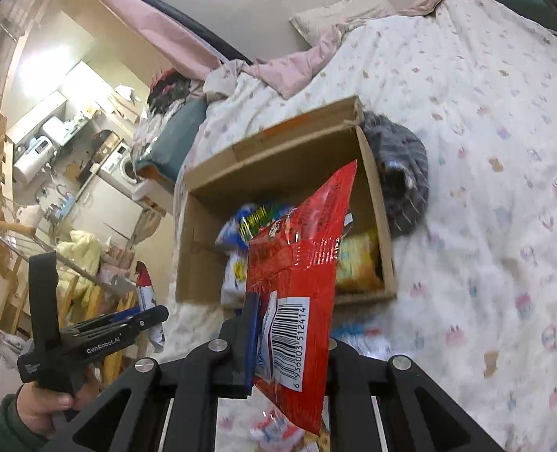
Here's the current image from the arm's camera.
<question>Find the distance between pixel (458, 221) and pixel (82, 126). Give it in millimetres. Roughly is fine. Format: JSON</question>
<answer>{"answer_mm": 3496}</answer>
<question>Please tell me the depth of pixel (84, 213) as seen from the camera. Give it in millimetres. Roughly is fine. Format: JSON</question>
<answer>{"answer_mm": 1912}</answer>
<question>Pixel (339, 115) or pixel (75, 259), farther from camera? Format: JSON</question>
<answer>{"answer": "pixel (75, 259)"}</answer>
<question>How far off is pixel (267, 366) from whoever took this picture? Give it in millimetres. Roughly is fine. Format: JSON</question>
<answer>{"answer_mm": 87}</answer>
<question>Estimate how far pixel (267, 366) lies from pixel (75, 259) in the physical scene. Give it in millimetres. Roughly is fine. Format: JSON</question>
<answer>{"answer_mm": 2365}</answer>
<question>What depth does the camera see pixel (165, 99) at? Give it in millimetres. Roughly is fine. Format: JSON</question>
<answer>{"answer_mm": 856}</answer>
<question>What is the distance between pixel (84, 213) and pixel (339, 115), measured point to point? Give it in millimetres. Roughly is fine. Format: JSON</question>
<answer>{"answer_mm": 2600}</answer>
